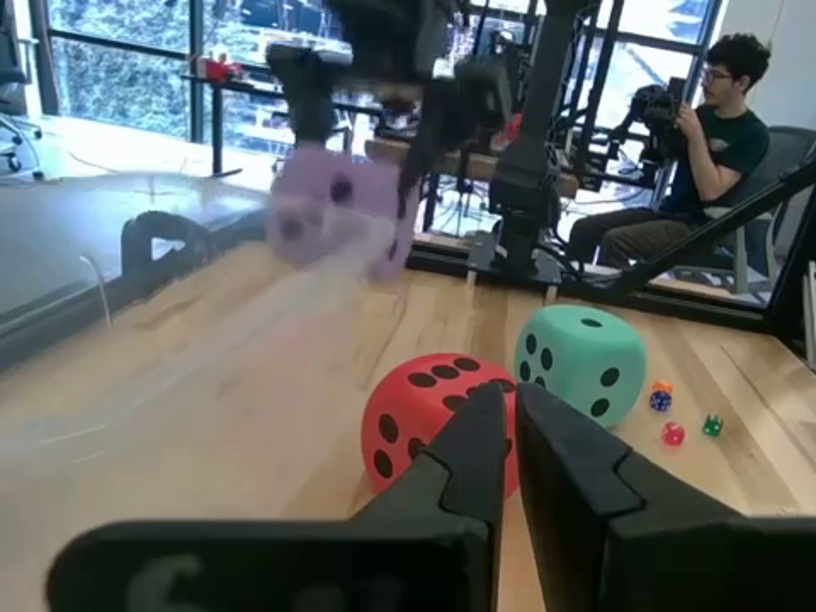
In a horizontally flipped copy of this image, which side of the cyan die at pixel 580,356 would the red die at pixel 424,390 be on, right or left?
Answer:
right
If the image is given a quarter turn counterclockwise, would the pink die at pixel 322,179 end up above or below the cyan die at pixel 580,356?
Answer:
below
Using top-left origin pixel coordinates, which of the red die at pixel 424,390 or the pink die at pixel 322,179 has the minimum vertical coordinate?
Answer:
the pink die
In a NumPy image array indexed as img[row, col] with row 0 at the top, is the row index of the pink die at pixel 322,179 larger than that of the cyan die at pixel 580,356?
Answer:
no
